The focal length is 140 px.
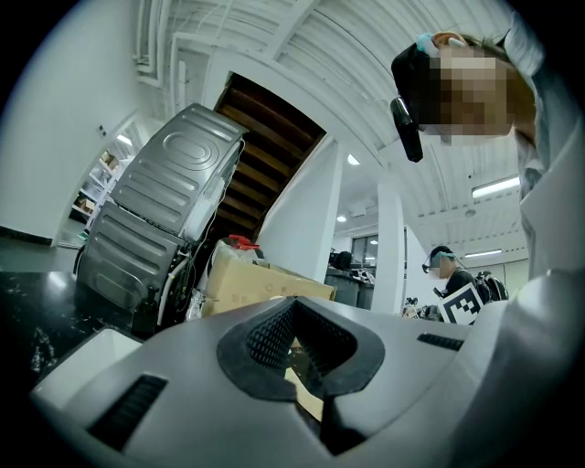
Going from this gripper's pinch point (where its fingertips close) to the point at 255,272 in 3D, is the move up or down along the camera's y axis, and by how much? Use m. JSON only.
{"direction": "down", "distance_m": 0.095}

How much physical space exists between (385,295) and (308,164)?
76.46 inches

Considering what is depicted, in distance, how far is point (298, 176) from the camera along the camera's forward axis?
2.095 m

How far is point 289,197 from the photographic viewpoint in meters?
2.021

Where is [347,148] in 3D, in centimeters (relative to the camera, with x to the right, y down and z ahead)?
(64.2, -98.7, 143.0)

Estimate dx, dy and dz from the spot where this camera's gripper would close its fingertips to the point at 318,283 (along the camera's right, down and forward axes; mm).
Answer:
(108, 189, 502)

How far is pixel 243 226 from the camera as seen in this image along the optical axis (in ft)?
7.537

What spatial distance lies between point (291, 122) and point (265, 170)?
0.719 metres

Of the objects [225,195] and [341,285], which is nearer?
[341,285]

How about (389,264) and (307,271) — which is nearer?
(307,271)

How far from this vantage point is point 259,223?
89.80 inches

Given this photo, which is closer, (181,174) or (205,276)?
(181,174)

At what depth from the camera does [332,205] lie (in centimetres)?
110.1

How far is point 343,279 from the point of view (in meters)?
1.168

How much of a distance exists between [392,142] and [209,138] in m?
2.005

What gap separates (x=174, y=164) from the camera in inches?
22.27

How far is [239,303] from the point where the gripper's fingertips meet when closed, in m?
0.428

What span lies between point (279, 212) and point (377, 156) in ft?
5.158

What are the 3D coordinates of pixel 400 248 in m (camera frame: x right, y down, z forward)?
(1.156, 0.179, 1.265)

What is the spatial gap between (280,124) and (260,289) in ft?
5.699

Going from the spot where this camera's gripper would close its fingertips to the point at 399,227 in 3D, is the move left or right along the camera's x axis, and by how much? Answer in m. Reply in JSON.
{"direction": "right", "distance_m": 1.205}

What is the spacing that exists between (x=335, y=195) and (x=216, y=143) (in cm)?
98.9

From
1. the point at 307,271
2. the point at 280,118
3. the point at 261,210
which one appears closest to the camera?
the point at 307,271

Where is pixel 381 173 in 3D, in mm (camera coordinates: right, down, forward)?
(1165, -775, 1567)

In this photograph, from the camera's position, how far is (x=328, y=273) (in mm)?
1122

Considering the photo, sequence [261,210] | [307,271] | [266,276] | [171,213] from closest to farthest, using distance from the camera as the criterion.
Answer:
1. [266,276]
2. [171,213]
3. [307,271]
4. [261,210]

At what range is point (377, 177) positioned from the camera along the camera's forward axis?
1.658 meters
